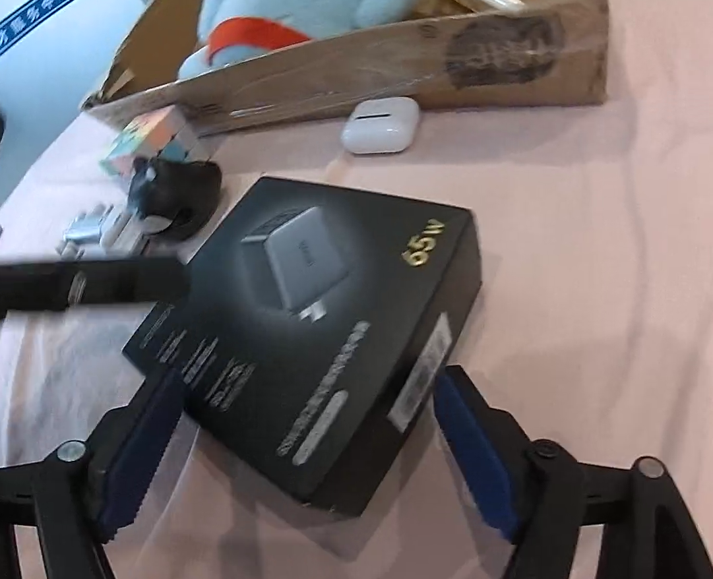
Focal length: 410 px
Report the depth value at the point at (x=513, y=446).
~8.1 centimeters.
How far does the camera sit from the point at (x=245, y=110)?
~24.8 centimeters.
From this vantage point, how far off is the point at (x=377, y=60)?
~18.2 centimeters.
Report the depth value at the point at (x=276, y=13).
~20.1 centimeters.
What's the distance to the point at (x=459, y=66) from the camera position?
~17.5 centimeters.
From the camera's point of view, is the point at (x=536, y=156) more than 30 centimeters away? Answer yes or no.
No.
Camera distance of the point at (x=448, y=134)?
~20.8 centimeters.
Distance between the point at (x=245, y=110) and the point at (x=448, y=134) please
~13.8 centimeters.
